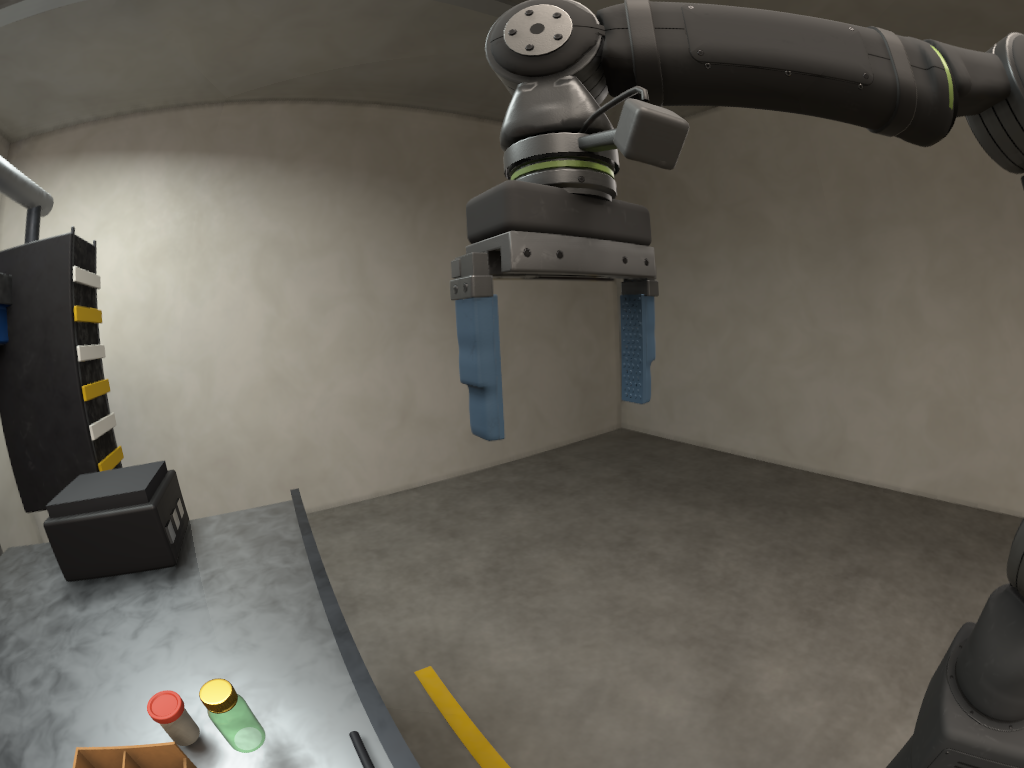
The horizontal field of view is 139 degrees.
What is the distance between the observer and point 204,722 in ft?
1.013

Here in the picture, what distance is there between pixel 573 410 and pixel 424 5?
3.408m

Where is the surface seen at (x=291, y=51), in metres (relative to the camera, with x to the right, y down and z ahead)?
(-1.278, -1.927, 1.678)

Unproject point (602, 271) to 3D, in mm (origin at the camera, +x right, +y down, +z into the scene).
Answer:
(51, -63, 227)

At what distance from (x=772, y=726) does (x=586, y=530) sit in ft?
5.096

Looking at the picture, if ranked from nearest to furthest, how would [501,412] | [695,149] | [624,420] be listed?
[501,412] → [695,149] → [624,420]

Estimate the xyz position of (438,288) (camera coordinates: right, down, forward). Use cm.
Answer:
(-54.6, -71.0, 305.9)

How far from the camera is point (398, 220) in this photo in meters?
2.821

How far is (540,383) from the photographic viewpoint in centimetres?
367.3

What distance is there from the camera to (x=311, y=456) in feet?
8.718

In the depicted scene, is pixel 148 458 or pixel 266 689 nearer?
pixel 266 689

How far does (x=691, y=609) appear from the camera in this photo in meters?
1.513

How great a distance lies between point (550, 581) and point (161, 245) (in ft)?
9.888

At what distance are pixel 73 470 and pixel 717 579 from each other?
2.635m

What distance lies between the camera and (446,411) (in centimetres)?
320.3

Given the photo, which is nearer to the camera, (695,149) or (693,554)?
(693,554)

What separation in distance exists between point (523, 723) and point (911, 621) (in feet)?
5.342

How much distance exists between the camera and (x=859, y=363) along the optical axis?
2222 mm

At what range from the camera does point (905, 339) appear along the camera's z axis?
6.246 ft

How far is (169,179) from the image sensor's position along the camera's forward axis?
6.152ft

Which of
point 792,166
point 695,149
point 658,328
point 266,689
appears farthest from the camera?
point 658,328

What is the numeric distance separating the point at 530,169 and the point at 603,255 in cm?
6.3

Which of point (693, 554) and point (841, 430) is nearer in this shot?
point (693, 554)
